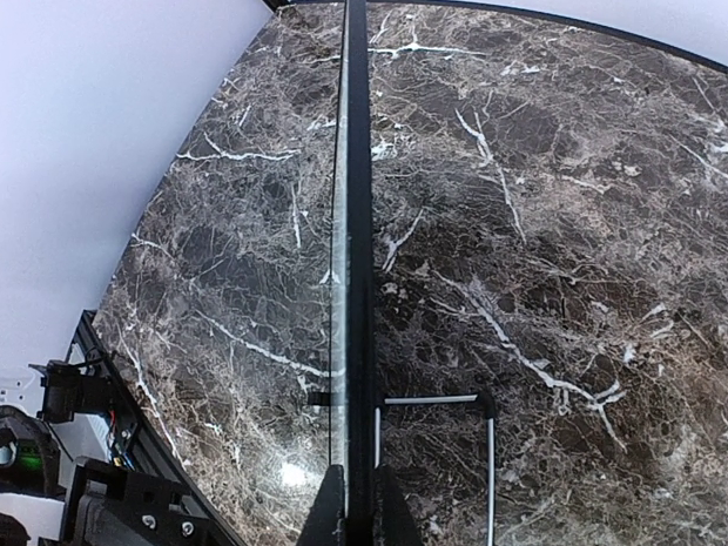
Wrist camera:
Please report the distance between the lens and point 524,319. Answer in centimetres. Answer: 31.6 centimetres or so.
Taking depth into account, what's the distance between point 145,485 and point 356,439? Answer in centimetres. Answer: 14.2 centimetres
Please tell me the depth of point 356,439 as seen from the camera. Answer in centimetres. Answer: 7.4 centimetres or so.
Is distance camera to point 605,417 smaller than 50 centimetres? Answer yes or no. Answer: Yes
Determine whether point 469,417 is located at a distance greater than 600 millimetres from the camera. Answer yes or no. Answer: No
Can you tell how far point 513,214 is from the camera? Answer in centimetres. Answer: I'd estimate 34.5 centimetres.
